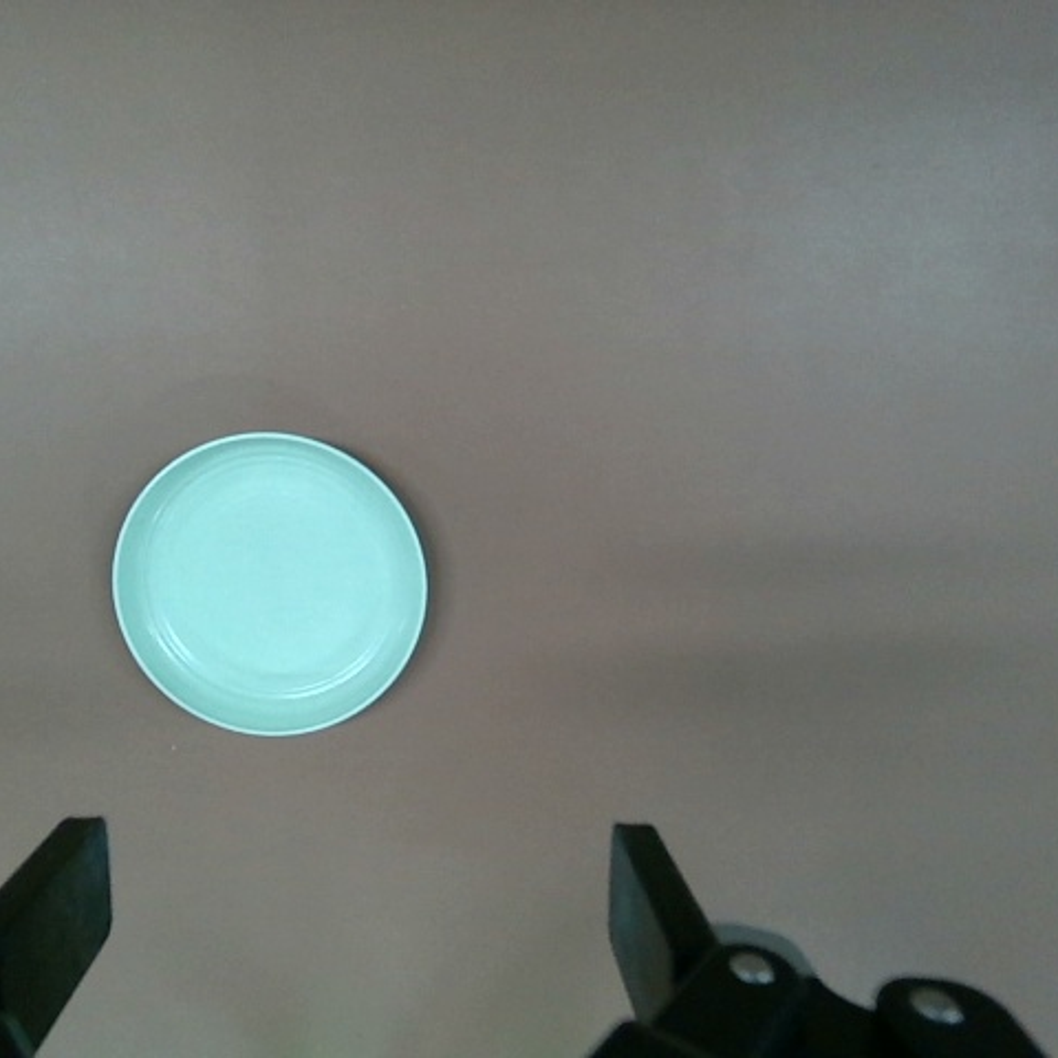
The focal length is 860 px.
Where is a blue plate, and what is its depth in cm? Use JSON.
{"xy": [270, 560], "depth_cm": 55.8}
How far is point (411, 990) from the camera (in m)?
0.626
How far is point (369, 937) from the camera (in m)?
0.618
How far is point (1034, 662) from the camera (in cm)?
57.2
